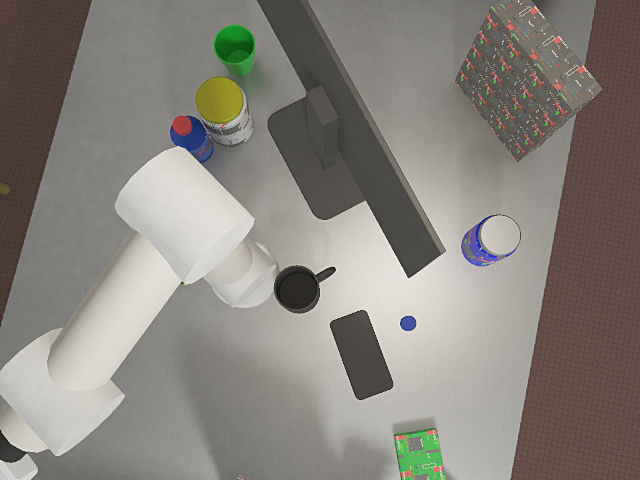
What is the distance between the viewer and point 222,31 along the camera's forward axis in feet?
4.13

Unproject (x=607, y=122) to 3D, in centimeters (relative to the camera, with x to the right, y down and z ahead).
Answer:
(85.0, -34.8, 213.5)

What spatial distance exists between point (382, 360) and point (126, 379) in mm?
446

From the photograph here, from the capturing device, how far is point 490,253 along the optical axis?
1.14 m

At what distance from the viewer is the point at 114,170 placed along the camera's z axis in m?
1.31

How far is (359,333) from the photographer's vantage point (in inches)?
49.42

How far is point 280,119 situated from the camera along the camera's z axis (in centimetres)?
130.8

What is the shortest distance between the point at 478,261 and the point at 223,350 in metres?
0.47

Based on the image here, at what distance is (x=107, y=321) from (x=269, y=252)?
556mm

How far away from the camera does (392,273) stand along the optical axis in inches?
50.30

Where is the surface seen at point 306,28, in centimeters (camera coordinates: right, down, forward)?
(-1.8, -27.4, 93.7)

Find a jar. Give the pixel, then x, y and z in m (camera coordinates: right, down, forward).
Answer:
(491, 240), at (0.269, 0.001, 1.133)

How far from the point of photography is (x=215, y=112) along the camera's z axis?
1169mm

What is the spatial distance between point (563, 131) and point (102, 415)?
0.94 meters

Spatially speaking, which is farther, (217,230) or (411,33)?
(411,33)

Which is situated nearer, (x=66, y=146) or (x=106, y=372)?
(x=106, y=372)

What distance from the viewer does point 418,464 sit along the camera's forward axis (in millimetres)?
1207

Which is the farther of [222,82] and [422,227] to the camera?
[222,82]

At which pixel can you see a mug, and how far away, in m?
[299,288], 1.271 m
